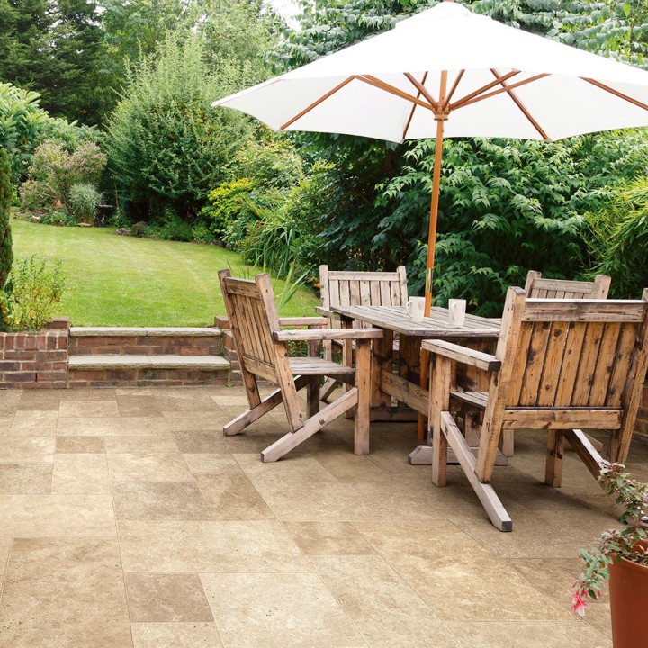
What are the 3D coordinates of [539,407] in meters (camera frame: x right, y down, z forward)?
(0.97, 0.37, 3.87)

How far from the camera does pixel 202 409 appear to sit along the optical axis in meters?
6.02

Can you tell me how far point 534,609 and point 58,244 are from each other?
9931 millimetres

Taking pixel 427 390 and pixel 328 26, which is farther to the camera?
pixel 328 26

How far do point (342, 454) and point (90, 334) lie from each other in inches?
111

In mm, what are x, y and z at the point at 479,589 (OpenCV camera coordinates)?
(557, 954, 3090)

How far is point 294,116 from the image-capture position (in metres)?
5.65

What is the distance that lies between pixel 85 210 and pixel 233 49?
1190 centimetres

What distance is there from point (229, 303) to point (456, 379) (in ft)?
4.83

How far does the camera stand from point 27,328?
6.57 meters

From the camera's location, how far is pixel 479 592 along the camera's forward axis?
121 inches

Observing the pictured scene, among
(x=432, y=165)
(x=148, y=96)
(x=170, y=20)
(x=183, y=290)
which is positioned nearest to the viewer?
(x=432, y=165)

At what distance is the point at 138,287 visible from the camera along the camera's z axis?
357 inches

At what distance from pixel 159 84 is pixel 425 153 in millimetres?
7794

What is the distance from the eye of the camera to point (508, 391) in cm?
380

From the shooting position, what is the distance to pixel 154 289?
9.09m

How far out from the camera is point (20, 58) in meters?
26.0

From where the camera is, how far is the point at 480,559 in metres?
3.40

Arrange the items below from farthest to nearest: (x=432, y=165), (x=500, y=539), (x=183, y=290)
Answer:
(x=183, y=290) → (x=432, y=165) → (x=500, y=539)

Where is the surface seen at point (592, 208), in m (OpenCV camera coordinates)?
(2.19, -0.94, 7.04)

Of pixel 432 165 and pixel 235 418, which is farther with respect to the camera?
pixel 432 165

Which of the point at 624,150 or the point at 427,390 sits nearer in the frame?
the point at 427,390

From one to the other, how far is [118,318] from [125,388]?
1206 mm
